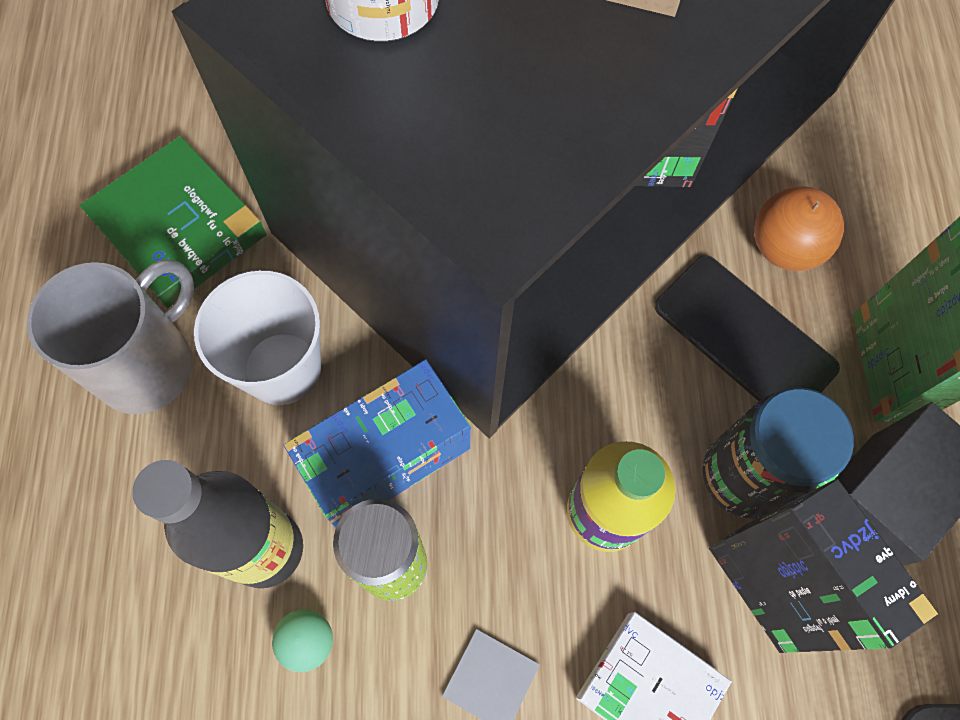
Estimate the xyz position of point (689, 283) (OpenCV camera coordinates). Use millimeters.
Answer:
(179, -66, 720)

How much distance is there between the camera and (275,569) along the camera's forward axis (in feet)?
1.94

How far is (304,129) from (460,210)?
10.0cm

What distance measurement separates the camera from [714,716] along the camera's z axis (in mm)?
610

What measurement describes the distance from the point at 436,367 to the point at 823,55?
1.538 ft

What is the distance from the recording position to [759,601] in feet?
2.00

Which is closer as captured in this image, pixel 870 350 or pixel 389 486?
pixel 389 486

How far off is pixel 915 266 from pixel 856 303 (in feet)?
0.35

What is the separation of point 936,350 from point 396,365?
407mm

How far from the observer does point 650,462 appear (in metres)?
0.53

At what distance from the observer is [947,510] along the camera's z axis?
569 millimetres

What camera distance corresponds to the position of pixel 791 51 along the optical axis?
2.604ft

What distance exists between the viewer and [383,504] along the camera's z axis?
526 mm

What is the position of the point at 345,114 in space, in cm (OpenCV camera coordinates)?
(-7.5, -13.6, 46.7)

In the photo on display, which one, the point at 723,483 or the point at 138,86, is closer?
the point at 723,483

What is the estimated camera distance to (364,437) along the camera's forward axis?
606mm

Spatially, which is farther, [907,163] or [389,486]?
[907,163]
